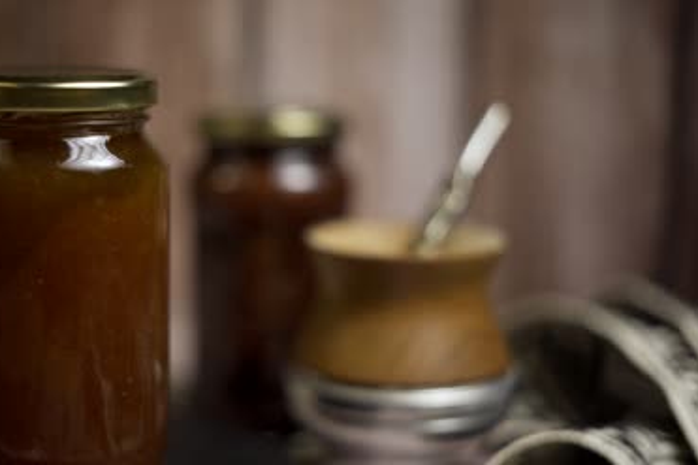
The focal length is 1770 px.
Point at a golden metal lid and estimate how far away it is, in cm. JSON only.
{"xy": [46, 89], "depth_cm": 54.2}
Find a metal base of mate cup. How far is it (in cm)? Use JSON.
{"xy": [396, 416], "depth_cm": 62.0}
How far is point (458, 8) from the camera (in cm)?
79.7
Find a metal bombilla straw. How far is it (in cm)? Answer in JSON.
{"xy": [461, 181], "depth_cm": 67.9}
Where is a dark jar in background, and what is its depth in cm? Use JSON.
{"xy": [258, 251], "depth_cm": 70.4}
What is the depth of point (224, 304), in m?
0.712
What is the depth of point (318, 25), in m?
0.798
